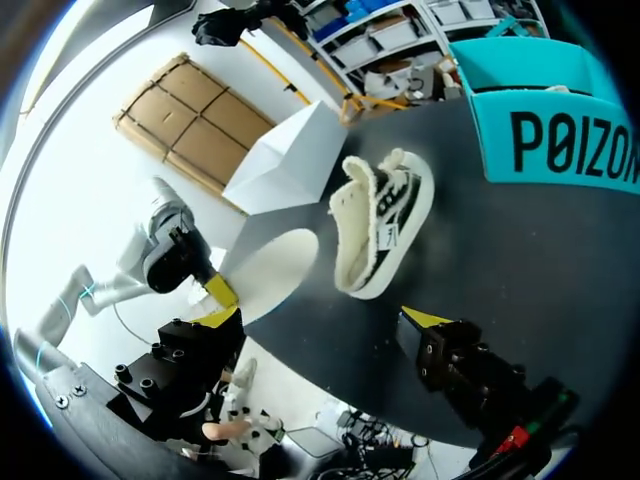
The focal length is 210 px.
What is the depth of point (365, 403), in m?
0.22
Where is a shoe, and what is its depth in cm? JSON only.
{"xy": [381, 209], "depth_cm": 26.0}
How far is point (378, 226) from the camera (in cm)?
26.3
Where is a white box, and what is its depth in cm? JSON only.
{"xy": [285, 169], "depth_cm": 44.7}
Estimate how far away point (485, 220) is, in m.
0.23
